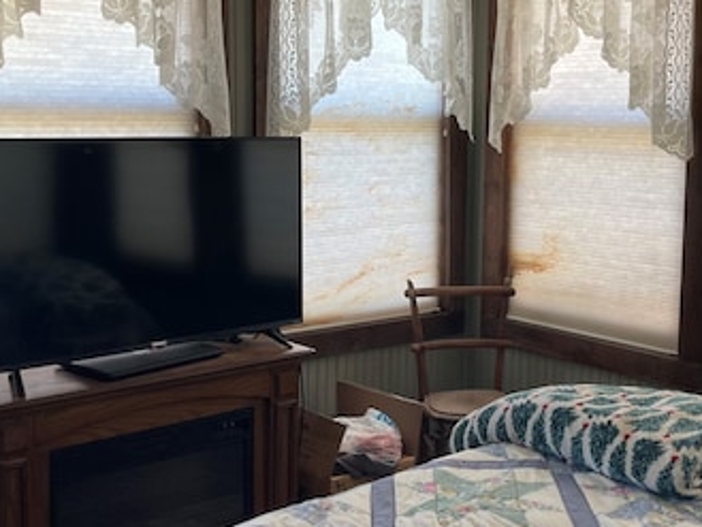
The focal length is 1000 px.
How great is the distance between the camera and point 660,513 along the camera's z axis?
200cm

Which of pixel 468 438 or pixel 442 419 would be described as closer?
pixel 468 438

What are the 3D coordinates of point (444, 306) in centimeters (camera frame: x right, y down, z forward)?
(41, 18, 430)

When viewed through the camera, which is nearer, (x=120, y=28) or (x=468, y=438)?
(x=468, y=438)

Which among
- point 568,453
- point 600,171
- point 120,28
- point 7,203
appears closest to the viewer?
point 568,453

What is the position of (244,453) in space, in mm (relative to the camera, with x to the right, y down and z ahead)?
(-335, 600, 3232)

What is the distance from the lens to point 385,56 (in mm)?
3942

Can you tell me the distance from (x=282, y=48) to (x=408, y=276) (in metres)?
1.14

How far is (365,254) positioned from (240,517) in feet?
4.01

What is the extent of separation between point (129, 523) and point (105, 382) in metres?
0.47

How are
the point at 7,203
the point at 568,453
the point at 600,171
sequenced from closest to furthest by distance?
the point at 568,453, the point at 7,203, the point at 600,171

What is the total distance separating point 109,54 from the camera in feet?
10.5

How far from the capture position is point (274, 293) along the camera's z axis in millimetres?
3297

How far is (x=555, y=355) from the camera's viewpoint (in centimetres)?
400

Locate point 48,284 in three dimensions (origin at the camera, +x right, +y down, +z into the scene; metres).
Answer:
(-0.82, 0.06, 2.79)

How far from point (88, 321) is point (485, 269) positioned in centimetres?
188

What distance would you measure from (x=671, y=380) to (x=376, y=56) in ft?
5.47

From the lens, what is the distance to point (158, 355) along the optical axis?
307 cm

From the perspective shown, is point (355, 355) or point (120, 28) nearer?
point (120, 28)

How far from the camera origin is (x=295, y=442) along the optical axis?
3.29 meters

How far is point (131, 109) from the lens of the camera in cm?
328

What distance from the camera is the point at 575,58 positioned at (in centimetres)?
382

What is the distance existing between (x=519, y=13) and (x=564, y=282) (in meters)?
1.09
